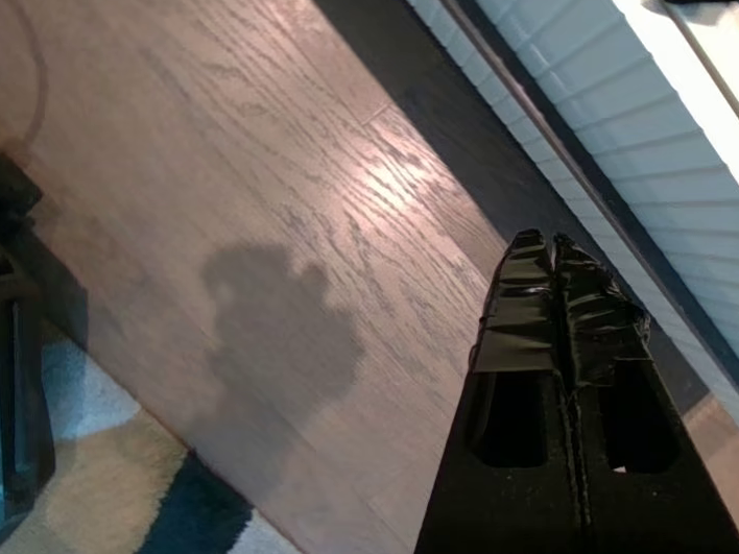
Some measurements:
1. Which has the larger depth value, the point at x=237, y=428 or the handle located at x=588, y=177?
the point at x=237, y=428
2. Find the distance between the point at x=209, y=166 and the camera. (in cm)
70.4 cm
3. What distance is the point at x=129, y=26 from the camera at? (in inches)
27.3 in
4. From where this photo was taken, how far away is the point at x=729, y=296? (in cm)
39.3 cm
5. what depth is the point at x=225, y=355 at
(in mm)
719 mm
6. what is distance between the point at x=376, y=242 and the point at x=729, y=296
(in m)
0.388 m
